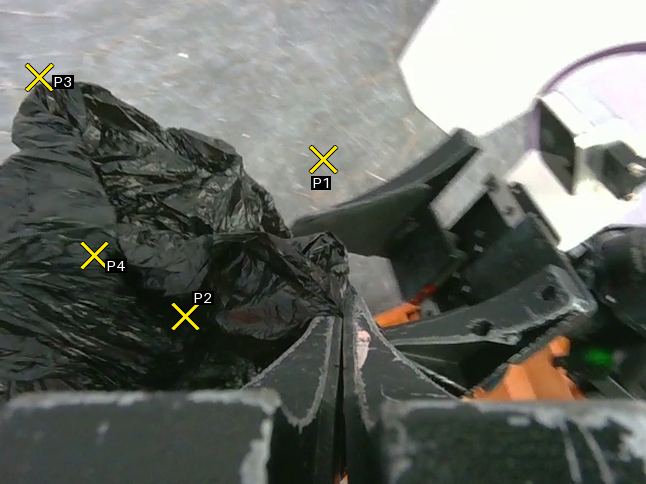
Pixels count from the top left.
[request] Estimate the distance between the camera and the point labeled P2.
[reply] 17.1 cm
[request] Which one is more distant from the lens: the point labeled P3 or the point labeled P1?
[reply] the point labeled P1
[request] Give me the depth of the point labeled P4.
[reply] 16.2 cm
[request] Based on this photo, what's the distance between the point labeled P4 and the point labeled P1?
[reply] 36.0 cm
